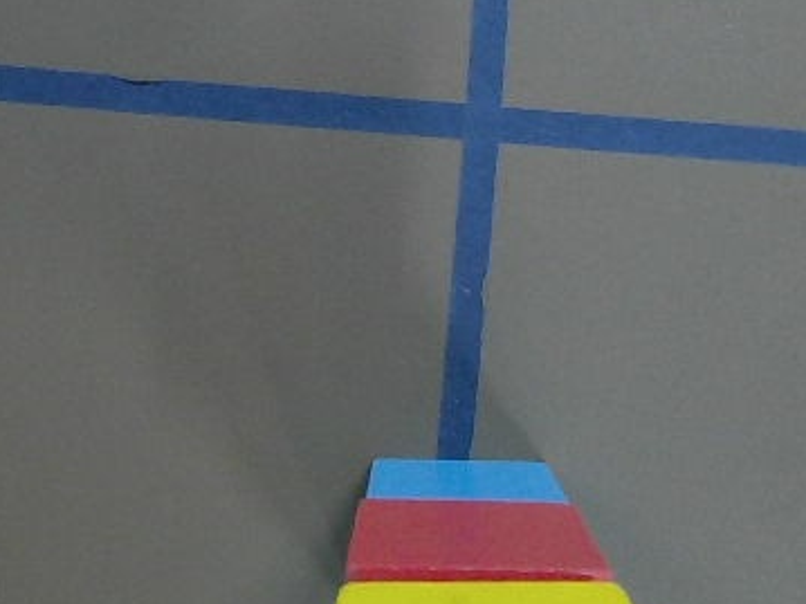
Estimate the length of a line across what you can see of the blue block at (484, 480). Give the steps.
Physical size: about 4.8 cm
Edges: (371, 478), (555, 482)
Size in pixels = sqrt((555 - 371)^2 + (482 - 478)^2) = 184 px
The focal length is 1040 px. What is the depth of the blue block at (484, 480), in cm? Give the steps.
Distance from the camera = focal length * physical size / size in pixels = 1040 * 4.8 / 184 = 27.1 cm
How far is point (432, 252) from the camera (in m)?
0.292
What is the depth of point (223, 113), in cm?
29.1
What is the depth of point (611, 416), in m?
0.293
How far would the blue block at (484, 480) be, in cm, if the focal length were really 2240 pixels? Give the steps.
Distance from the camera = focal length * physical size / size in pixels = 2240 * 4.8 / 184 = 58.4 cm
